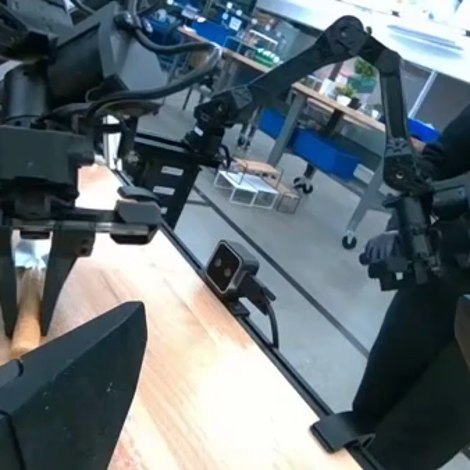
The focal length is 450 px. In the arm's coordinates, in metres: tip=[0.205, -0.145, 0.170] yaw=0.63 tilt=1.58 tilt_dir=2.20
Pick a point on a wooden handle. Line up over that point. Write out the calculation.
Wooden handle: at (25, 335)
Where the gripper would land: below the picture
Gap right in the picture ~ -0.110 m
Gap up in the picture ~ 0.167 m
Picture right, in the arm's axes = (cos(yaw), sin(yaw)) = (cos(0.63), sin(0.63)) = (0.808, 0.589)
Picture up, in the arm's axes = (-sin(yaw), cos(yaw)) = (-0.589, 0.808)
Move = gap right * picture right + gap up * picture up = -0.110 * (0.808, 0.589) + 0.167 * (-0.589, 0.808) = (-0.187, 0.070) m
New position = tip + move = (0.205, -0.145) + (-0.187, 0.070) = (0.018, -0.075) m
Distance to move = sqrt((-0.187)**2 + 0.070**2) = 0.200 m
Already lined up (within 0.02 m)? 0.200 >= 0.02, so no
